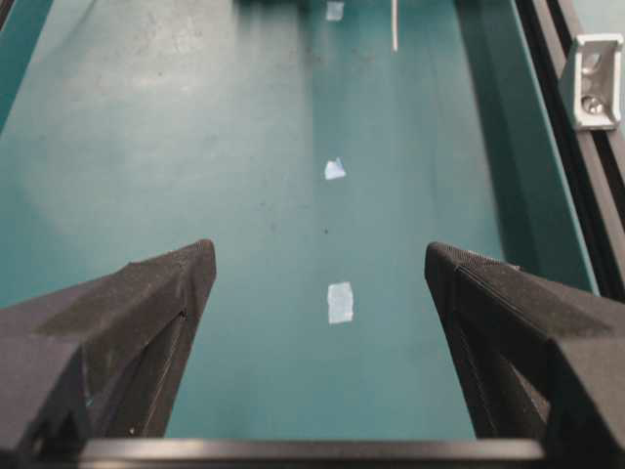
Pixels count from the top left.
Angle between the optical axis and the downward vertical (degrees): 35
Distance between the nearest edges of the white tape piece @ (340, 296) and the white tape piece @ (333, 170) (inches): 2.3
